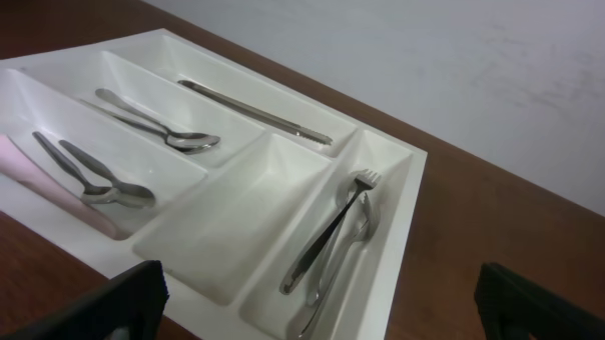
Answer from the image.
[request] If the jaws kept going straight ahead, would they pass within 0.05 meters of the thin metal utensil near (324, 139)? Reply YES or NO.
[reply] NO
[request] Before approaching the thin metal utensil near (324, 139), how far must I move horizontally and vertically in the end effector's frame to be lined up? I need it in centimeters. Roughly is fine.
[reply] right by 1 centimeter, down by 9 centimeters
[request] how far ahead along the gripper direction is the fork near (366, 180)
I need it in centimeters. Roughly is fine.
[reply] 27 centimeters
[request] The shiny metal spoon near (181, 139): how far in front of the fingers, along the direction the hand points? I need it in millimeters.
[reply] 269 millimeters
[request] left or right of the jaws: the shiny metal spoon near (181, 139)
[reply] left
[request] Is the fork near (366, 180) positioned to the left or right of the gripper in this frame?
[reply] right
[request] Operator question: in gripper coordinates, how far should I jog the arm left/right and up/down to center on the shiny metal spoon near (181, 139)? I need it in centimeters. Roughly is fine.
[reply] left by 16 centimeters, down by 6 centimeters
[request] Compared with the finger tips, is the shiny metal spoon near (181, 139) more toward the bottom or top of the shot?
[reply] top
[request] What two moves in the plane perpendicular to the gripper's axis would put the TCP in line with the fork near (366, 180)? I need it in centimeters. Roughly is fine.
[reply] right by 6 centimeters, down by 11 centimeters
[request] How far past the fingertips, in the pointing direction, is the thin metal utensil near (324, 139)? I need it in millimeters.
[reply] 355 millimeters
